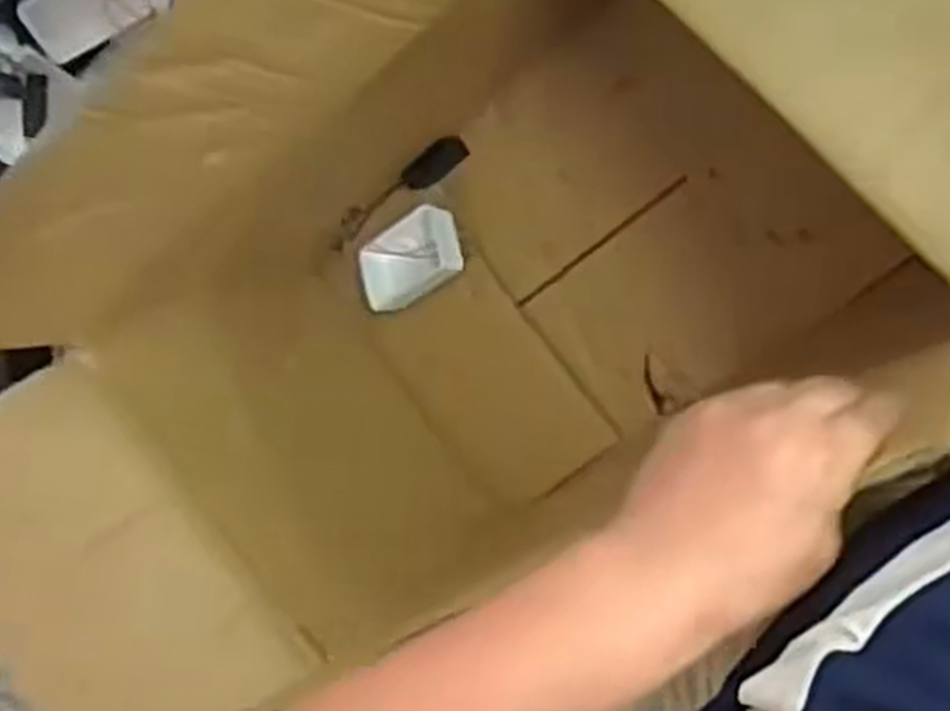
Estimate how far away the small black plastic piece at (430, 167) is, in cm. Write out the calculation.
Endpoints: (406, 188), (462, 139)
Actual size ≈ 5.9 cm
Size in pixels = √((462 - 406)² + (188 - 139)²) = 74 px
Focal length ≈ 1100 px
Distance from the camera = focal length · actual size / size in pixels = 1100 · 5.9 / 74 = 87.7 cm
